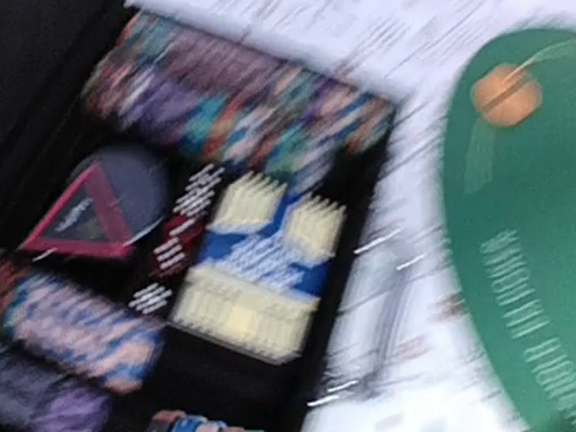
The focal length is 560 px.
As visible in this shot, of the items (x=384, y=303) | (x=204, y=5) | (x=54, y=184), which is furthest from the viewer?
(x=204, y=5)

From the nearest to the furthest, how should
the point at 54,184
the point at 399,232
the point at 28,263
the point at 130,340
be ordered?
1. the point at 130,340
2. the point at 28,263
3. the point at 54,184
4. the point at 399,232

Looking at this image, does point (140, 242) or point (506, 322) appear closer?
point (140, 242)

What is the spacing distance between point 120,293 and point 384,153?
17.6 centimetres

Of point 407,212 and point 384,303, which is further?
point 407,212

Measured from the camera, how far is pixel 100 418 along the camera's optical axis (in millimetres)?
255

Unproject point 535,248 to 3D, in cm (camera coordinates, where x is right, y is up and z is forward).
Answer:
(17.6, -2.3, 37.2)

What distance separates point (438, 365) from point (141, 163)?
8.61 inches

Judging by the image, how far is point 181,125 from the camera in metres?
0.321

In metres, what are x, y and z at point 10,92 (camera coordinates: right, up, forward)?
(-0.159, 0.070, 0.288)

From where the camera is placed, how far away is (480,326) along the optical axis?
0.340 meters

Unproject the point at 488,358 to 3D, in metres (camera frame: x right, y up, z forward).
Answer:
(0.126, -0.091, 0.331)

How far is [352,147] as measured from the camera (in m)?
0.345

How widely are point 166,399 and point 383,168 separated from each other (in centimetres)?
18.4

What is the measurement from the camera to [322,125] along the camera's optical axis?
33.6cm

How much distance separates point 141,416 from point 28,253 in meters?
0.108

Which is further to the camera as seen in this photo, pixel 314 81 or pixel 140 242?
pixel 314 81

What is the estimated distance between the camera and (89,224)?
0.300 m

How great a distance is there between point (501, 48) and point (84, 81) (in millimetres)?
344

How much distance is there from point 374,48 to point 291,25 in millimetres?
68

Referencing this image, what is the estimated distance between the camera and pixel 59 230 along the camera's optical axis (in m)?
0.295

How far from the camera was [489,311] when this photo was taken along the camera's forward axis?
346mm

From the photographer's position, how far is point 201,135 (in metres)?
0.317
